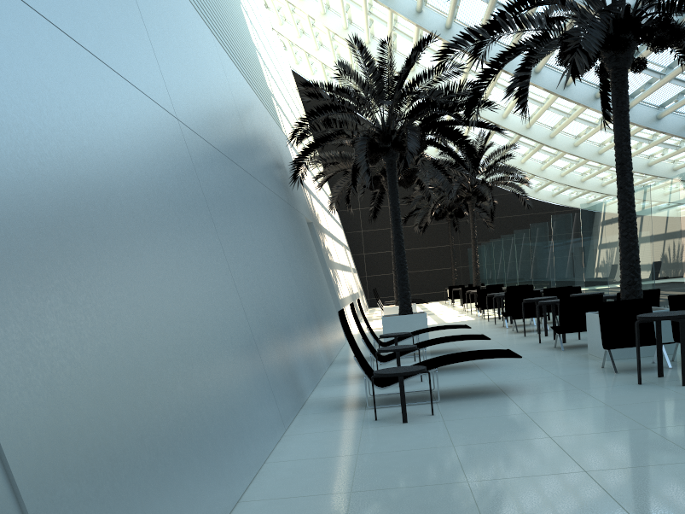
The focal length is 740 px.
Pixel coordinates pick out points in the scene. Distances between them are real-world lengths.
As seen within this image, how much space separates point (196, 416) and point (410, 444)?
7.31 feet

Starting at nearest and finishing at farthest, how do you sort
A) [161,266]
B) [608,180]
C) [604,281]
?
[161,266], [604,281], [608,180]

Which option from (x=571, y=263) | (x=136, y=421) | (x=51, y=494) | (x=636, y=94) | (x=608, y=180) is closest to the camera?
(x=51, y=494)

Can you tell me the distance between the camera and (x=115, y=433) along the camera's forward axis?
3.57 meters

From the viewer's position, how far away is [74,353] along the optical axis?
11.4 feet

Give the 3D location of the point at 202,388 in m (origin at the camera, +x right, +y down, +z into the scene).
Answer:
(-0.99, 0.93, 5.24)

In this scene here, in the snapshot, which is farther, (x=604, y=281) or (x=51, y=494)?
(x=604, y=281)

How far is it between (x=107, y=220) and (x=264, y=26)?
25874 millimetres

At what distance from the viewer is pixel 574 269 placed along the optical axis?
61.9ft

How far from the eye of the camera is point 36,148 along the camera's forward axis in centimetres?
396

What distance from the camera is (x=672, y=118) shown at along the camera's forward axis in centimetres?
2242

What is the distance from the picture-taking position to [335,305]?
20815 millimetres

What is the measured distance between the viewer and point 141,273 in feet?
15.9

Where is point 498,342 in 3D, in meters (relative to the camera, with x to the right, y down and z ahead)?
(3.10, 1.69, 14.62)

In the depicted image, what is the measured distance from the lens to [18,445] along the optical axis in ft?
8.93

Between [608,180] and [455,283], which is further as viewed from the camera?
[455,283]

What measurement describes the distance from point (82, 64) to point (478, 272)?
84.3 ft

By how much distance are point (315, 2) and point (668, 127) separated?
13.7 meters

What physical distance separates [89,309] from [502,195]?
38.9 meters

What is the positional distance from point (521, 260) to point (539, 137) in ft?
20.6

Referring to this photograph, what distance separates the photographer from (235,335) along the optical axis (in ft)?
22.4

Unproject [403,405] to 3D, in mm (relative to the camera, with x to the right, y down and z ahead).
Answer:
(608, 1488, 7346)

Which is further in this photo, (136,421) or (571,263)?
(571,263)
